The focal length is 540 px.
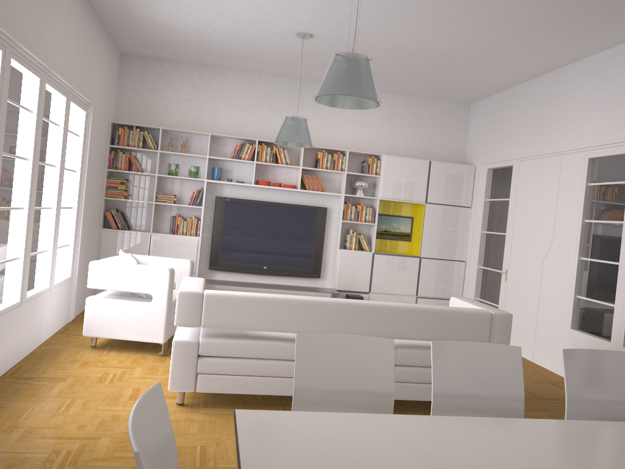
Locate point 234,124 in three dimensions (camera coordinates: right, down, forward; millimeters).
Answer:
(-1152, -1464, 8013)

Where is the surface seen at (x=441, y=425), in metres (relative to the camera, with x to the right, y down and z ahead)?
(0.49, 0.77, 2.07)

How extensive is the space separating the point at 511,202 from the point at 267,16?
3.95 metres

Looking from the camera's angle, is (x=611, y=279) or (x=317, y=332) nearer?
(x=317, y=332)

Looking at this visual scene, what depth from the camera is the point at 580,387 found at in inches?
107

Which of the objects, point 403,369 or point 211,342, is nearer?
point 211,342

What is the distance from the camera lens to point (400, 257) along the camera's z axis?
26.7ft

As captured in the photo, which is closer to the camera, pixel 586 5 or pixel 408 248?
pixel 586 5

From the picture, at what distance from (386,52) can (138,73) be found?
142 inches

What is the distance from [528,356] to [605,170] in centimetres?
239

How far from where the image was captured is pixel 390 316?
413cm

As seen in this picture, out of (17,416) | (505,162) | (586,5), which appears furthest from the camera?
(505,162)

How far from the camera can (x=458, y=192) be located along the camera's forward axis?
8.26 meters

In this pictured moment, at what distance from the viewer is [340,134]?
8.30m

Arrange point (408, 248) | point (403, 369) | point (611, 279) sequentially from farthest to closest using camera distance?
point (408, 248)
point (611, 279)
point (403, 369)

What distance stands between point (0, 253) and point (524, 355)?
5.71m

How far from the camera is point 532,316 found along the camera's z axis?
21.3 feet

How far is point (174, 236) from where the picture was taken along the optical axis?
755 cm

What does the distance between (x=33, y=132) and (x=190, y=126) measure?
356 centimetres

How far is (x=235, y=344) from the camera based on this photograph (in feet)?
12.9

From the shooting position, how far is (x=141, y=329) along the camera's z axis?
16.8 feet

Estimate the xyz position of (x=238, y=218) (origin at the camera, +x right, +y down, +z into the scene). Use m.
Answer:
(-1.08, -0.07, 7.90)

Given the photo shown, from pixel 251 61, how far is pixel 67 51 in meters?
2.85
